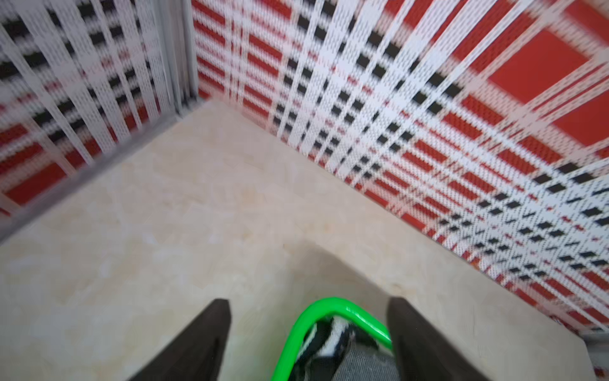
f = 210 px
the green basket near <329, 302> forward distance from tips along the gripper's axis ... 12.5 cm.
L/R of the green basket near <329, 302> w.r.t. gripper ... Right.
